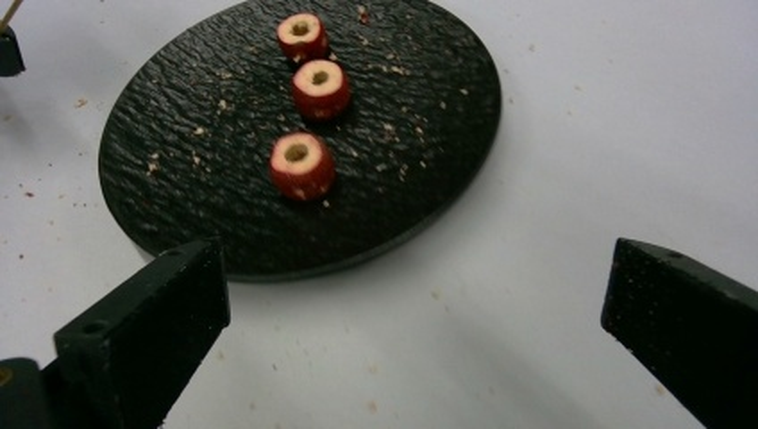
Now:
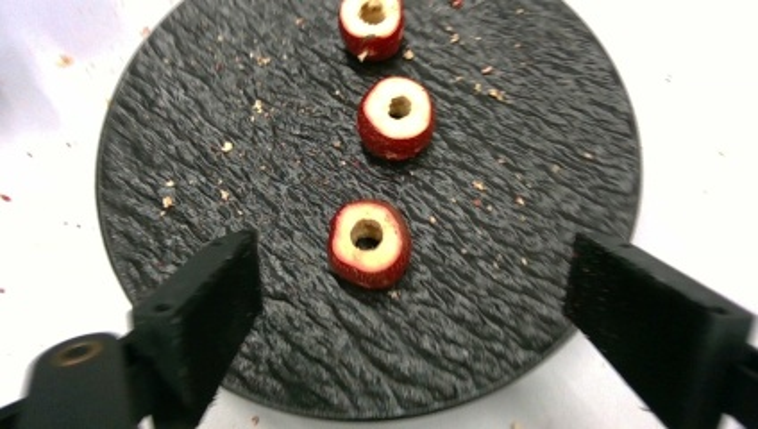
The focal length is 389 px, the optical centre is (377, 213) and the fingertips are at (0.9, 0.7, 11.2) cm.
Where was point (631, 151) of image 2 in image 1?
[494, 82]
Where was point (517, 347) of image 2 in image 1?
[418, 217]
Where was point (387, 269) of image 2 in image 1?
[312, 171]
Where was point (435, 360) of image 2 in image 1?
[356, 236]
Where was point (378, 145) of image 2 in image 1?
[307, 106]
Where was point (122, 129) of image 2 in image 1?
[120, 125]
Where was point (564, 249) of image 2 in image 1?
[451, 152]
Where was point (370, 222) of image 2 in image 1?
[299, 145]
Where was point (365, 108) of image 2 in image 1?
[294, 80]
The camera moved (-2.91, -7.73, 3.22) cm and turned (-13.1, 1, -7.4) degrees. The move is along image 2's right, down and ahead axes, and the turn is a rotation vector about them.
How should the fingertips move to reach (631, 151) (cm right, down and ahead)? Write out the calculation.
Same point in image 1: (494, 82)
Lens distortion: small
With the camera's turn undone = (494, 82) rotated by (13.1, -1, 7.4) degrees = (522, -8)
Shift in y = -8 - 151 = -159 px
Pixels from centre = -8 - 213 = -221 px
Depth = (focal length * move down - pixels from centre * move ahead) / shift = (389 * (-7.73) - (-221) * 3.22) / (-159) = (-3006.97 - (-711.62)) / (-159) = -2295.35 / (-159) = 14.4 cm
Right of the camera: about 9.5 cm
Down from the camera: about -2.4 cm
Offset = (right, down, depth) - fingertips = (9.5, -2.4, 14.4) - (0.9, 0.7, 11.2) = (8.6, -3.1, 3.2) cm
Would the fingertips close on that exact spot? no
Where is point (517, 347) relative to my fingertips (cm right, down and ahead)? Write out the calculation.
Same point in image 1: (418, 217)
Lens distortion: small
With the camera's turn undone = (418, 217) rotated by (13.1, -1, 7.4) degrees = (417, 132)
Shift in y = 132 - 347 = -215 px
Pixels from centre = 132 - 213 = -81 px
Depth = (focal length * move down - pixels from centre * move ahead) / shift = (389 * (-7.73) - (-81) * 3.22) / (-215) = (-3006.97 - (-260.82)) / (-215) = -2746.15 / (-215) = 12.8 cm
Right of the camera = (x - centre x) * depth / focal length = (517 - 377) * 12.8 / 389 = 4.6 cm
Down from the camera = (y - centre y) * depth / focal length = (347 - 213) * 12.8 / 389 = 4.4 cm
Offset = (right, down, depth) - fingertips = (4.6, 4.4, 12.8) - (0.9, 0.7, 11.2) = (3.7, 3.7, 1.6) cm
Would the fingertips close on that exact spot? no
